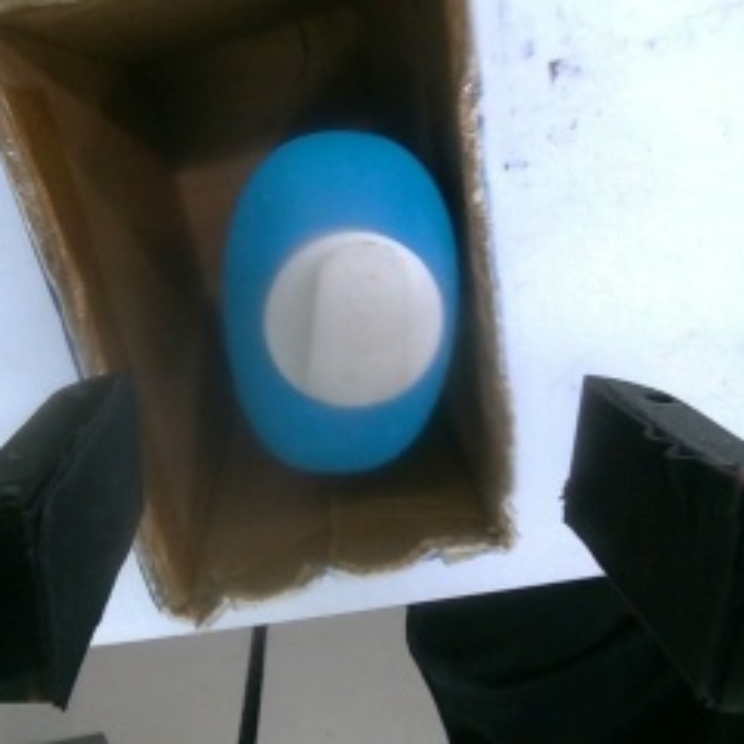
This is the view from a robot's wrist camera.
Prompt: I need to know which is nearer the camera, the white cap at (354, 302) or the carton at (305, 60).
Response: the white cap

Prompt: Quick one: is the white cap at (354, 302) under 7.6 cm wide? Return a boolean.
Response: true

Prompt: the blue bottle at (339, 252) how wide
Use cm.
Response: 4.8 cm

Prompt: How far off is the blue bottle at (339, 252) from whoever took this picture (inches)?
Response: 4.8 in

